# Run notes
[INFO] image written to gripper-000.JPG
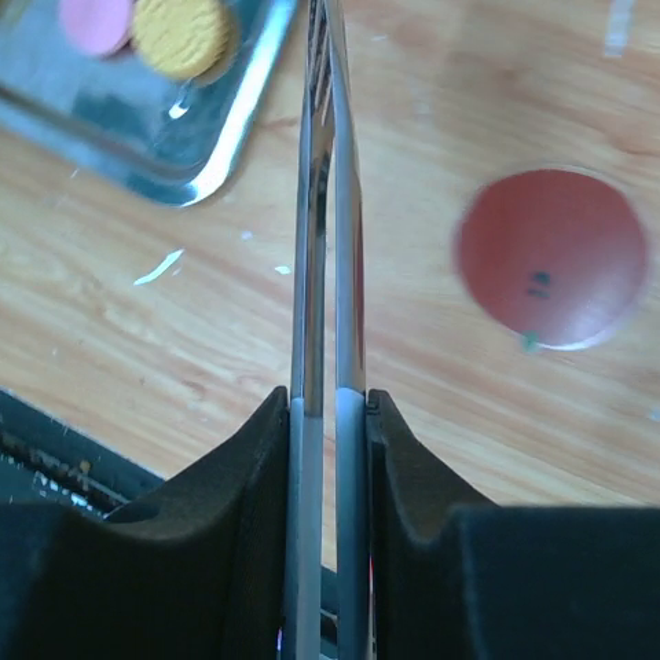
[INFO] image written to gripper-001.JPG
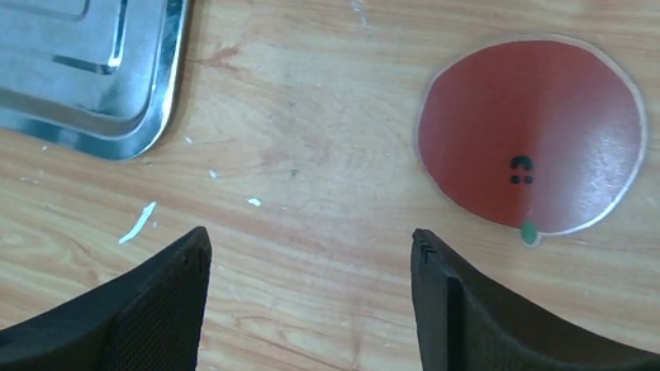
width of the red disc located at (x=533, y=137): 8.9 cm.
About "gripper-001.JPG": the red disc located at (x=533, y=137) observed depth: 22.0 cm.
